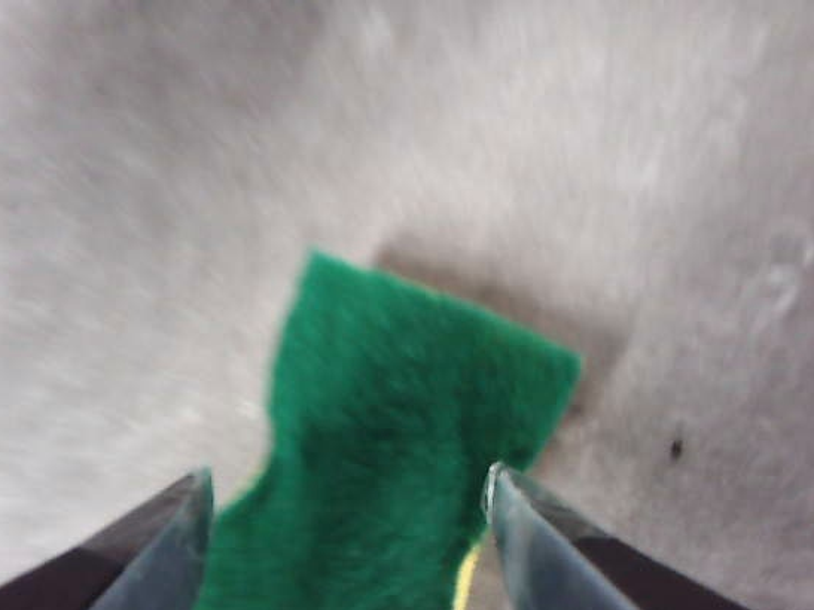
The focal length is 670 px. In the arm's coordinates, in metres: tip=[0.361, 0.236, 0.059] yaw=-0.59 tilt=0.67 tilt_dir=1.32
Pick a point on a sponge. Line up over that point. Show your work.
Sponge: pixel (407, 387)
Going straight down, the gripper lands at: (389, 494)
Error right in the image ≈ 0.005 m
Error up in the image ≈ 0.027 m
Image right, in the arm's axes = (cos(yaw), sin(yaw)) = (cos(-0.59), sin(-0.59)) = (0.831, -0.556)
Image up, in the arm's axes = (-sin(yaw), cos(yaw)) = (0.556, 0.831)
Move = error right × image right + error up × image up = 0.005 × (0.831, -0.556) + 0.027 × (0.556, 0.831) = (0.019, 0.020) m
New position = tip + move = (0.361, 0.236) + (0.019, 0.020) = (0.380, 0.256) m
Length of the move = √(0.019² + 0.020²) = 0.028 m
Lined up to begin with (within 0.02 m)? 0.028 ≥ 0.02, so no
